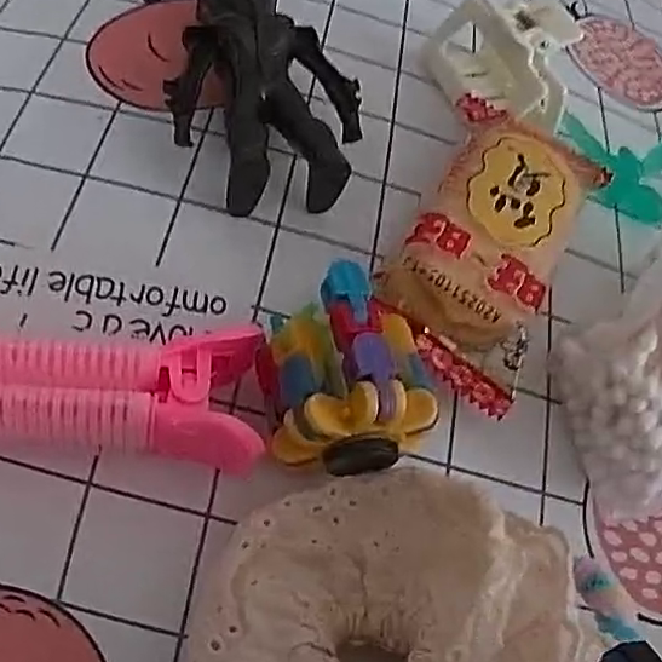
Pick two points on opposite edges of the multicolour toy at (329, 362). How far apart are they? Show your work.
Physical size ≈ 3.9 cm
Edges: (263, 379), (417, 342)
Size in pixels = sqrt((417 - 263)^2 + (379 - 342)^2) = 158 px
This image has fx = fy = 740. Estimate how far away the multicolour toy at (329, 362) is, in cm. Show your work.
Depth = focal length * physical size / size in pixels = 740 * 3.9 / 158 = 18.3 cm
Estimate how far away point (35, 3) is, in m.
0.227
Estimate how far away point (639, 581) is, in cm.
19.6
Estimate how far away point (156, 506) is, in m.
0.175
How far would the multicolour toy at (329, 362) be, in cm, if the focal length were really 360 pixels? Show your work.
Depth = focal length * physical size / size in pixels = 360 * 3.9 / 158 = 8.9 cm
